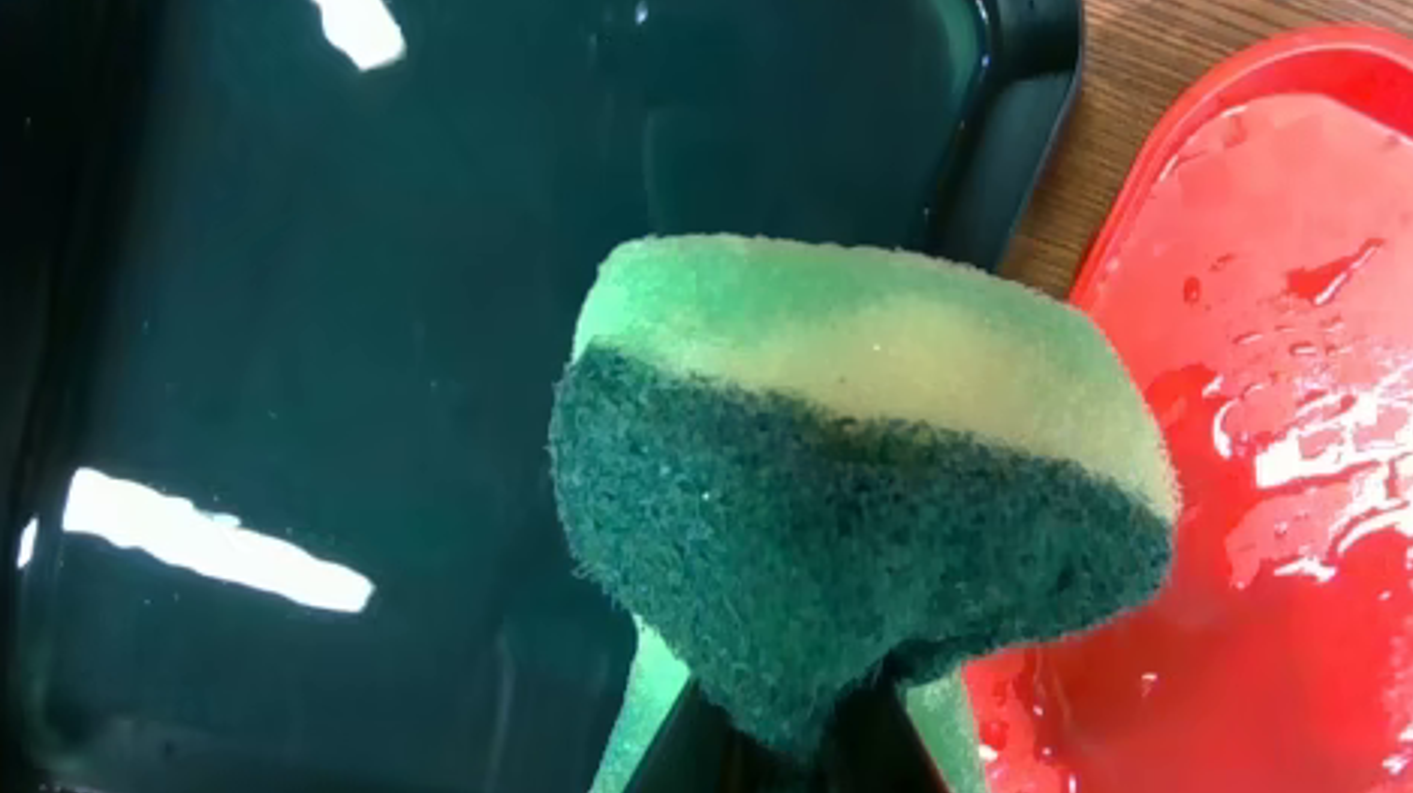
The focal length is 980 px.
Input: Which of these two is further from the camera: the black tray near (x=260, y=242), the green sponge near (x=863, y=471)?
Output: black tray
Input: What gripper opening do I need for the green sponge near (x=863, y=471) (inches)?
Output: 2.0
